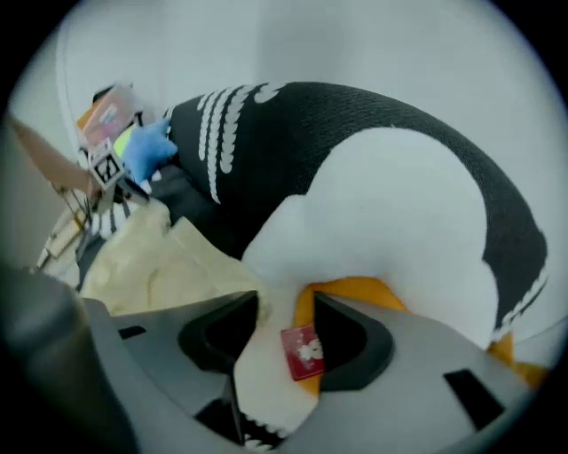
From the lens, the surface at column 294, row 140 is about 13 centimetres away.
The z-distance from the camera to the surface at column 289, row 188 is 15 centimetres.
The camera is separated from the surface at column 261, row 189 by 19 centimetres.
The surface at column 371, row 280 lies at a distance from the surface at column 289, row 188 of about 12 centimetres.
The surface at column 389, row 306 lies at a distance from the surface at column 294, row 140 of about 17 centimetres.
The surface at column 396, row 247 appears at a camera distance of 6 centimetres.
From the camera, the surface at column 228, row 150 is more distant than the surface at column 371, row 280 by 13 centimetres.
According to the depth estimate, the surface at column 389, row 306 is 7 centimetres from the camera.
